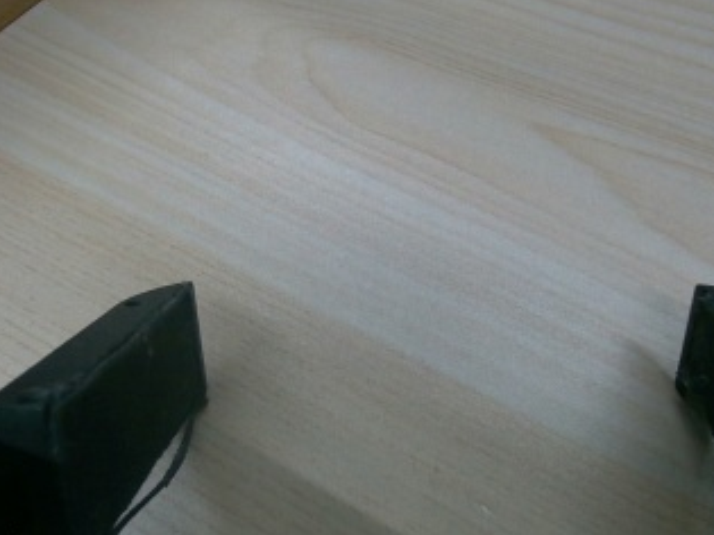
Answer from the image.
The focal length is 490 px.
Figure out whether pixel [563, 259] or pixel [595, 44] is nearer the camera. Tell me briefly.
It looks like pixel [563, 259] is nearer.
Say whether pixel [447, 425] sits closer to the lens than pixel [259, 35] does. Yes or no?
yes
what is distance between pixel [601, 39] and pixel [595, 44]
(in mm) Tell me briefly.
Close to 3 mm.
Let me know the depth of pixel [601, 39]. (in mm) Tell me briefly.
I'd estimate 132 mm.
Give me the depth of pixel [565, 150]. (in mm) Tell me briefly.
117 mm or so.
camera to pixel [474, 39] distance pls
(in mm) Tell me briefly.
About 136 mm.
